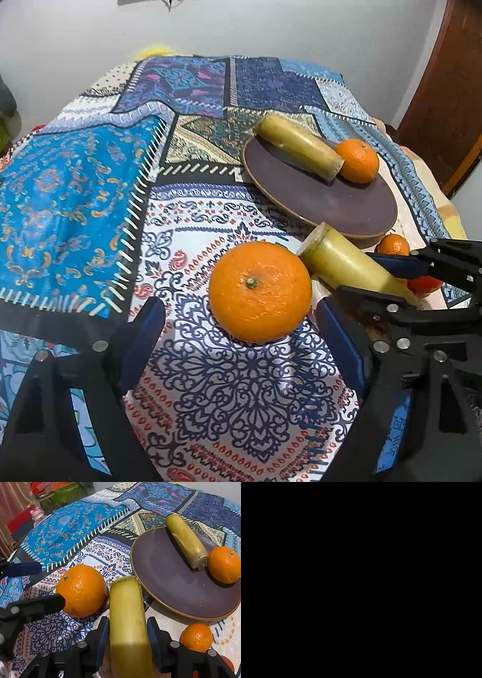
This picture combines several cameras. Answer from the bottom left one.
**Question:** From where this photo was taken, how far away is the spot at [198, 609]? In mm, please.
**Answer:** 132 mm

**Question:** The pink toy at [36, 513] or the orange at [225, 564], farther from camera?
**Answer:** the pink toy

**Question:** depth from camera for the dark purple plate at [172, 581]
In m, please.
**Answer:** 0.170 m

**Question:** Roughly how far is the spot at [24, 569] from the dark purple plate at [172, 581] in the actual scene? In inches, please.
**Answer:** 8.1 in

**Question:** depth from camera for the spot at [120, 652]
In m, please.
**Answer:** 0.088 m

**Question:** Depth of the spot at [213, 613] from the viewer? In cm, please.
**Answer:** 12.1 cm

